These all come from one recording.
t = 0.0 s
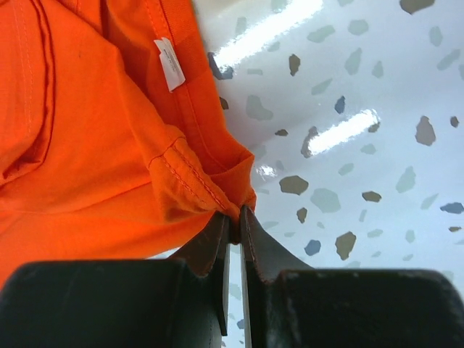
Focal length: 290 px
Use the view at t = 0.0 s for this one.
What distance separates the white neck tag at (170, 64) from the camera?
Approx. 182 mm.
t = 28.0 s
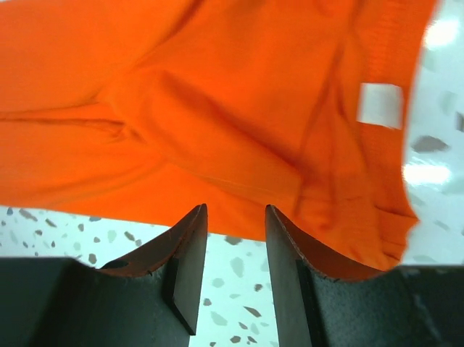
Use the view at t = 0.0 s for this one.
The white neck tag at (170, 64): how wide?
Approx. 11 mm.
